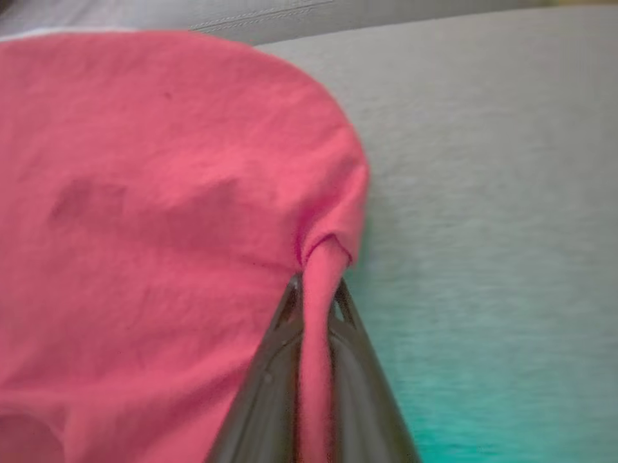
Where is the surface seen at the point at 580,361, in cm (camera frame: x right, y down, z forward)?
(8.5, 4.1, 9.3)

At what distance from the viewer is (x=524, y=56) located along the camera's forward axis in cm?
19.4

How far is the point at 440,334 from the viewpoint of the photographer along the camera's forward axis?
10.4 centimetres

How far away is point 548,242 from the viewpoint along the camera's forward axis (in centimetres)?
11.7

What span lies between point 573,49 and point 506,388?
214mm

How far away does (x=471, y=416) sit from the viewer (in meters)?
0.09

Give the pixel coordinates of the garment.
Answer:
[125,212]

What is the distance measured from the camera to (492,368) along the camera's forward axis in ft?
0.32

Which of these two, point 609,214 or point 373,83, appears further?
point 373,83

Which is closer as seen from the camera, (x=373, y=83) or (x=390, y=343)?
(x=390, y=343)

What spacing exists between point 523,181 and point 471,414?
0.10 metres

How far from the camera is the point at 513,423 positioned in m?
0.09

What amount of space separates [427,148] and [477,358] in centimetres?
9.9

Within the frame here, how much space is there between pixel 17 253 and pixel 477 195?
191 mm

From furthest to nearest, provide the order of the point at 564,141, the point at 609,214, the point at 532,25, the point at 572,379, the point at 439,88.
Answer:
the point at 532,25, the point at 439,88, the point at 564,141, the point at 609,214, the point at 572,379

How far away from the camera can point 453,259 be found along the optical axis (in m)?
0.12

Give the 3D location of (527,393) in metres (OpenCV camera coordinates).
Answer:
(0.067, 0.049, 0.091)

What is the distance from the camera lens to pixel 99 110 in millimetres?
140
